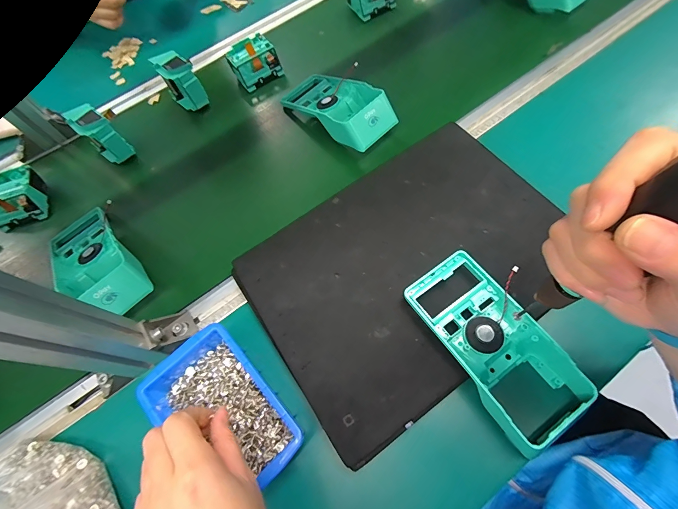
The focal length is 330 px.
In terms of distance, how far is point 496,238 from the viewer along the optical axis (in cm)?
36.5

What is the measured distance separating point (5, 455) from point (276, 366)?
0.976 feet

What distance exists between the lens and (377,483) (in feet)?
1.198

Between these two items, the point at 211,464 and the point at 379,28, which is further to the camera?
the point at 379,28

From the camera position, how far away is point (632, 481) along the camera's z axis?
230mm

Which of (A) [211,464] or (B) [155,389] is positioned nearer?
(A) [211,464]

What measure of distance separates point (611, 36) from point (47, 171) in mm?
945

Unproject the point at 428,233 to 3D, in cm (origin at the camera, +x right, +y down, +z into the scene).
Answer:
(10.3, -2.4, 37.9)

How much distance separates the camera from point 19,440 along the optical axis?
0.355 meters

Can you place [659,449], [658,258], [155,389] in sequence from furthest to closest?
[155,389]
[659,449]
[658,258]

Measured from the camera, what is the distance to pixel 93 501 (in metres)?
0.306

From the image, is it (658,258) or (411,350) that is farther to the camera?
(411,350)

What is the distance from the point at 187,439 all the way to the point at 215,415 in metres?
0.049

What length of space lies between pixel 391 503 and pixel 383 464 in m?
0.037

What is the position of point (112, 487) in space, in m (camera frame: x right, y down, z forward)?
(-0.222, 0.228, 0.323)

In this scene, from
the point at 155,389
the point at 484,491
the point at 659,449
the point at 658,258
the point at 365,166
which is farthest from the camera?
the point at 365,166

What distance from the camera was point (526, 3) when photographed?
0.567m

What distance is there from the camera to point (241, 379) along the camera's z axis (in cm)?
33.7

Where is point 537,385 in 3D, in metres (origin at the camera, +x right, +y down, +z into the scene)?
(0.199, 0.132, 0.332)

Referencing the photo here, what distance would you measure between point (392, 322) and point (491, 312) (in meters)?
0.098

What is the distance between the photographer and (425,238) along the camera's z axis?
1.233ft

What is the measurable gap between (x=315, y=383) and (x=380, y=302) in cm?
10.4

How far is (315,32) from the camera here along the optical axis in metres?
0.609
